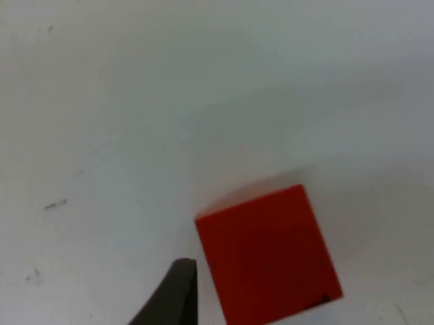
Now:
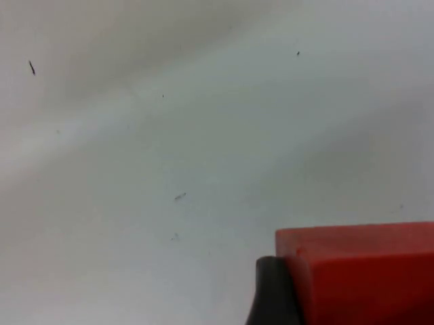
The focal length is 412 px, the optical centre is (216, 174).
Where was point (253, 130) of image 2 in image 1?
[192, 106]
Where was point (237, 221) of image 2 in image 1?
[139, 261]
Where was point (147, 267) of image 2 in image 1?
out of view
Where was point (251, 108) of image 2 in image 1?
[195, 68]
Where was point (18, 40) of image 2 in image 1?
out of view
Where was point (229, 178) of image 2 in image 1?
[138, 184]
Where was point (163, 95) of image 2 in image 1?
[40, 20]
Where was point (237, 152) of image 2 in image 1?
[159, 140]
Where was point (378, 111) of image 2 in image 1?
[403, 105]
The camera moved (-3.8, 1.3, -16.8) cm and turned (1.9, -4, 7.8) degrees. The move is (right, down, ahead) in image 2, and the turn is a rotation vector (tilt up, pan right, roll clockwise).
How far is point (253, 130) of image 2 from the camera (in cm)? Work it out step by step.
Same point in image 1: (192, 106)
Lens distortion: small
Corrected for the turn = (192, 106) rotated by (-1.9, 4, -7.8) degrees = (213, 122)
Parallax in x = 213 - 253 = -40 px
Pixels from centre = 213 - 216 = -3 px
Depth = (focal length × move right - pixels from centre × move ahead) / parallax = (412 × (-3.8) - (-3) × (-16.8)) / (-40) = (-1565.6 - 50.4) / (-40) = -1616 / (-40) = 40.4 cm
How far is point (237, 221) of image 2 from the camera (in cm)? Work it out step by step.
Same point in image 1: (139, 261)
Lens distortion: small
Corrected for the turn = (139, 261) rotated by (-1.9, 4, -7.8) degrees = (181, 282)
Parallax in y = 282 - 221 = 61 px
Pixels from centre = 282 - 174 = 108 px
Depth = (focal length × move down - pixels from centre × move ahead) / parallax = (412 × 1.3 - 108 × (-16.8)) / 61 = (535.6 - (-1814.4)) / 61 = 2350 / 61 = 38.5 cm
